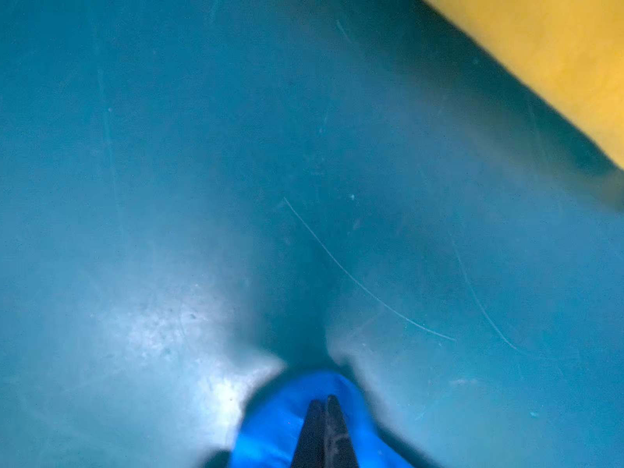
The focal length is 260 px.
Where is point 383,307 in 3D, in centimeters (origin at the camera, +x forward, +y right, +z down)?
(10.2, 2.9, 2.7)

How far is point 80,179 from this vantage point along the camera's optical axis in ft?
0.29

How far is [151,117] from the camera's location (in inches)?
3.34

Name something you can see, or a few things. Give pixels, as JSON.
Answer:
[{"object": "folded mustard yellow t-shirt", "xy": [601, 81]}]

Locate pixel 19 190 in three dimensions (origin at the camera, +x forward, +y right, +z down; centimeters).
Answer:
(8.7, -9.2, -1.3)

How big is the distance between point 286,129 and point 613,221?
0.439 feet

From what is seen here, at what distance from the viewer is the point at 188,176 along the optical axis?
0.09 metres

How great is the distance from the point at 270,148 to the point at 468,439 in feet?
0.49

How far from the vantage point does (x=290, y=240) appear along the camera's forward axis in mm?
95

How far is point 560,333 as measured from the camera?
10.9cm

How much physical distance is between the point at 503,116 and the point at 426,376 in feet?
0.33

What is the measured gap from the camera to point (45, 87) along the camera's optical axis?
0.08 m

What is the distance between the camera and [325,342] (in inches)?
4.06

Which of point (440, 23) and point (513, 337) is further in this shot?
point (513, 337)

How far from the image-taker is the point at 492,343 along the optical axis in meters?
0.11

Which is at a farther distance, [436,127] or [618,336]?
[618,336]

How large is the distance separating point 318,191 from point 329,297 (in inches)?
1.48
